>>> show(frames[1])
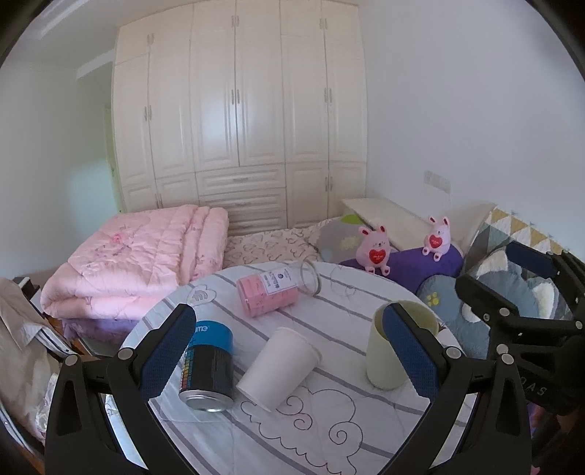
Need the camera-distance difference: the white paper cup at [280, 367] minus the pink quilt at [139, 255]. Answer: Around -64.2 cm, I think.
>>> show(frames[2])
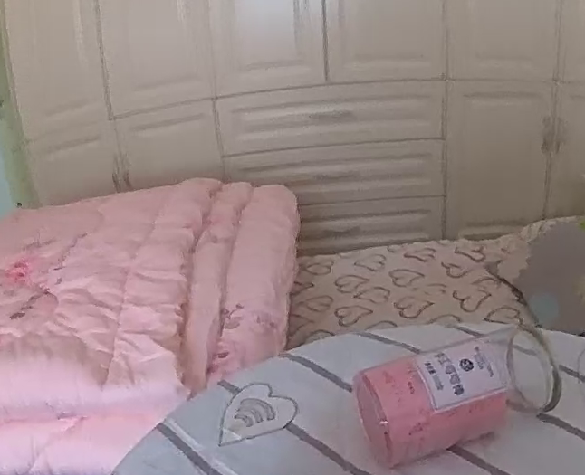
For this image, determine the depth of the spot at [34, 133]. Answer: Roughly 200.4 cm.
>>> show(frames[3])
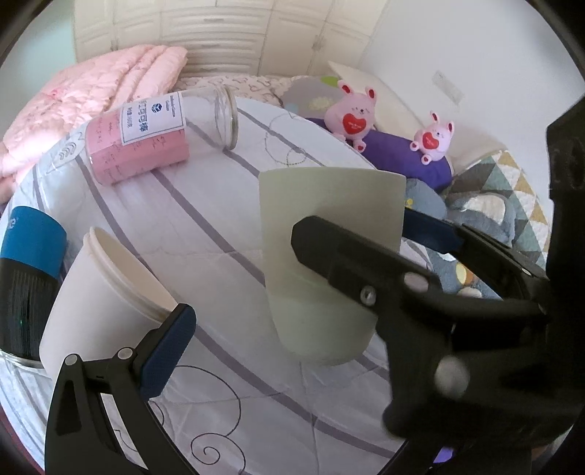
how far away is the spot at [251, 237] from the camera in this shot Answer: Depth: 17.2 cm.
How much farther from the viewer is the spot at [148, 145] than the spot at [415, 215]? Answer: It's 2.0 cm farther away.
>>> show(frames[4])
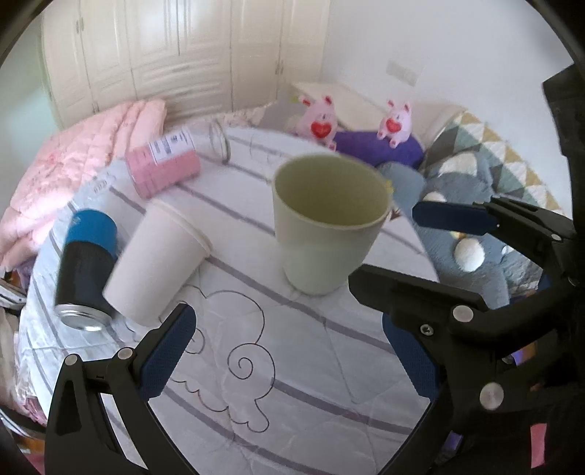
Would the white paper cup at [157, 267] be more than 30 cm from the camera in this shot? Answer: No
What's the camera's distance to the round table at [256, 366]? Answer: It's roughly 15.7 cm from the lens.
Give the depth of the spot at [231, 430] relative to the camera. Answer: I'd estimate 12.3 cm.
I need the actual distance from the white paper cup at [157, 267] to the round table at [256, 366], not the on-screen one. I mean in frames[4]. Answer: Somewhere around 10.8 cm.
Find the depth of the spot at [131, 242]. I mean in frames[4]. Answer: Looks like 15.0 cm.
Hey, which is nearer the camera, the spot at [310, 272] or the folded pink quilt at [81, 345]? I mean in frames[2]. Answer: It's the folded pink quilt at [81, 345].
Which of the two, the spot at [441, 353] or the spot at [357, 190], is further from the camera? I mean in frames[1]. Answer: Looks like the spot at [357, 190].
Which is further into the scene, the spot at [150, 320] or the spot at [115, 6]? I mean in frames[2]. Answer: The spot at [115, 6] is further.
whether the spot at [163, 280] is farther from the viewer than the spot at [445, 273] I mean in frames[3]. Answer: No
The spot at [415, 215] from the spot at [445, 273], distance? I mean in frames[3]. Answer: That's roughly 52.5 cm.
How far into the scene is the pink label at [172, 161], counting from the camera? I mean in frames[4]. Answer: Maybe 23.1 cm.
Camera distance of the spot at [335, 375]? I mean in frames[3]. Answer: 13.8 cm from the camera.
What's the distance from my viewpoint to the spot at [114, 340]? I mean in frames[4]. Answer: Roughly 14.9 cm.
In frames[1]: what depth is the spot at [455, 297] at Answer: Close to 60.2 cm.
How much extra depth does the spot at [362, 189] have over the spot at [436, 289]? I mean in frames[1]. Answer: By about 142.4 cm.
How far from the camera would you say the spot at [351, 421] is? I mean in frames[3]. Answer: Close to 12.1 cm.
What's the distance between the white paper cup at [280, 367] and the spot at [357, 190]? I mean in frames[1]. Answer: Looks like 208.1 cm.
